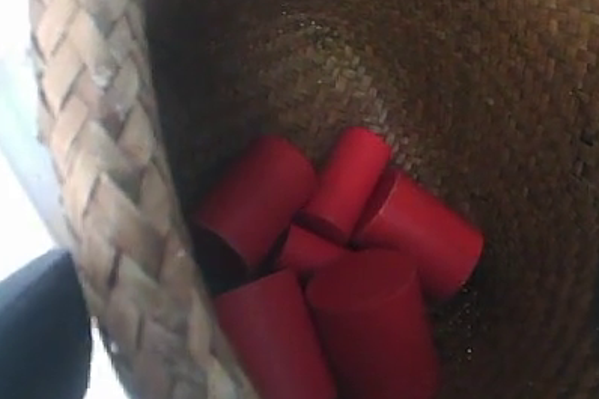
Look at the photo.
Operator: How far left/right must the TCP travel to sit in line with the red cylinders at <370, 331>? Roughly is fine.
Robot: right: 1 centimetre
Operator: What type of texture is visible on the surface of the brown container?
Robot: A woven, braided texture
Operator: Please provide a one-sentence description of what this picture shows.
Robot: The picture shows several red cylinders lying together inside a brown woven basket, with part of its braided rim or handle in the foreground.
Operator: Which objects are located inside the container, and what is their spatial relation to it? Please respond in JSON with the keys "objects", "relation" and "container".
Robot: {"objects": "red cylinders", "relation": "in", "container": "woven basket"}
Operator: Up or down from the gripper's aim in the wrist cam: how far to the red cylinders at <370, 331>? Roughly is fine.
Robot: down: 9 centimetres
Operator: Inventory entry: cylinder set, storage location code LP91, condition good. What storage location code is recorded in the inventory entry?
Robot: LP91
